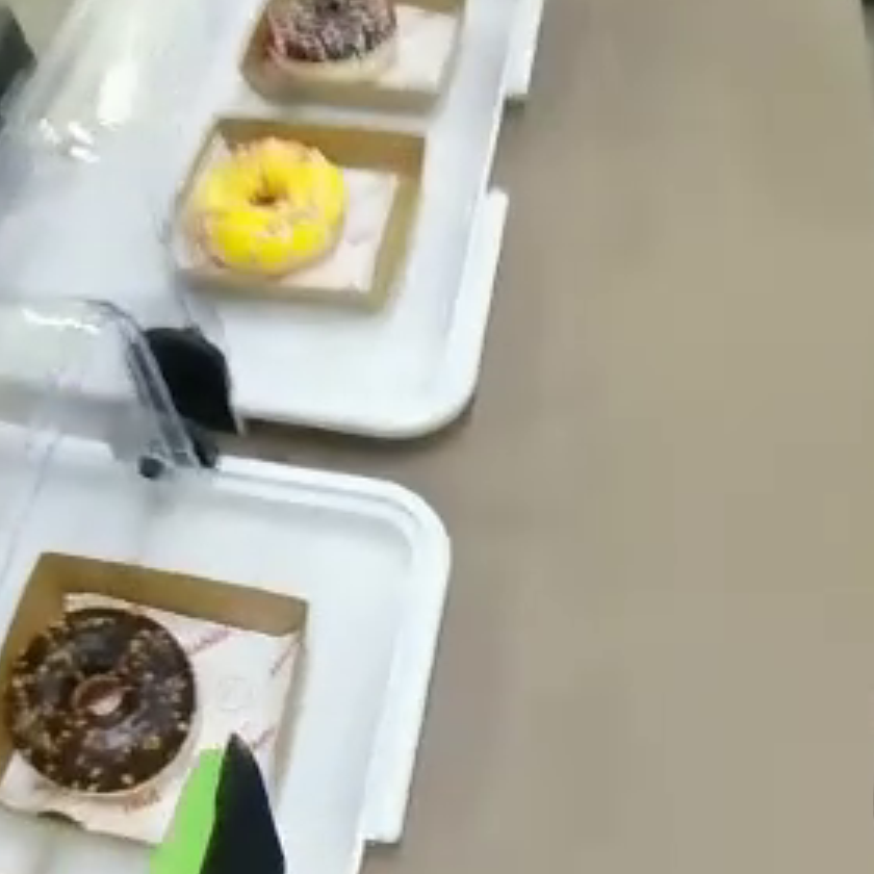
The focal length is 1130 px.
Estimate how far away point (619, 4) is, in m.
0.83
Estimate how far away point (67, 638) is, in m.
0.51
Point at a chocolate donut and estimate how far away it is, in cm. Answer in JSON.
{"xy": [104, 688], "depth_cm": 49.5}
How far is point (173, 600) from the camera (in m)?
0.53
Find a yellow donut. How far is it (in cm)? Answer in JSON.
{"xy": [270, 198], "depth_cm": 67.0}
